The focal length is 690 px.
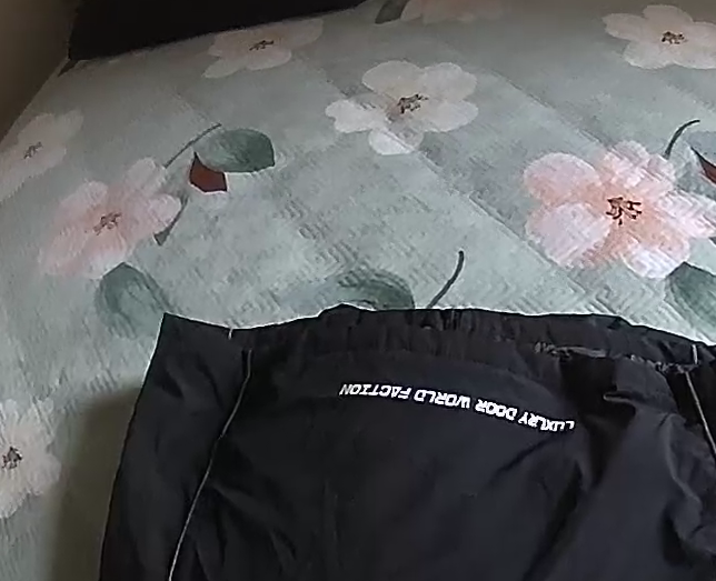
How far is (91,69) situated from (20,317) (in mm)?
598

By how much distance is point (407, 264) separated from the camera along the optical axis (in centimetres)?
70.8

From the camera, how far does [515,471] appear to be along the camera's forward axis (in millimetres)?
446

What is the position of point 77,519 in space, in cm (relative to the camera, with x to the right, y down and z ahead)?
(-28.5, 20.6, 60.5)

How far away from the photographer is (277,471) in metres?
0.474

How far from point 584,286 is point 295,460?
1.126 feet

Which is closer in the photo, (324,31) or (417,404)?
(417,404)

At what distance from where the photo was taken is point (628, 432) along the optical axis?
17.52 inches

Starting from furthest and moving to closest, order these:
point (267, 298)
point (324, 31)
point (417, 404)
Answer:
point (324, 31) > point (267, 298) > point (417, 404)

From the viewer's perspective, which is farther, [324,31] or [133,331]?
[324,31]

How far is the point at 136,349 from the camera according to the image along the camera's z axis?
71.8 centimetres

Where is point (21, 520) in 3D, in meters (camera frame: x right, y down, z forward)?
(-0.360, 0.213, 0.620)

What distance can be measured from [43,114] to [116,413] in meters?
0.721

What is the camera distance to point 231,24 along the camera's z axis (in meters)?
1.155

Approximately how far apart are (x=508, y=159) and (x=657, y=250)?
213 millimetres

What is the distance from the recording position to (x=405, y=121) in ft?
2.849

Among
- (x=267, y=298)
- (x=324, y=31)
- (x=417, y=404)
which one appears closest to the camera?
(x=417, y=404)

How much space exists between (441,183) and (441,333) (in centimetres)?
30.2

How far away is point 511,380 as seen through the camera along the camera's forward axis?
0.494 m

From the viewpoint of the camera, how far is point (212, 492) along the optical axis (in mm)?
495

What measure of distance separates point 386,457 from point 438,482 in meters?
0.040

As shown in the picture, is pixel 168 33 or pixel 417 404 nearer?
pixel 417 404

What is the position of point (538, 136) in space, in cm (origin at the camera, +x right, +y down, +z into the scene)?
(21.2, -19.5, 80.5)
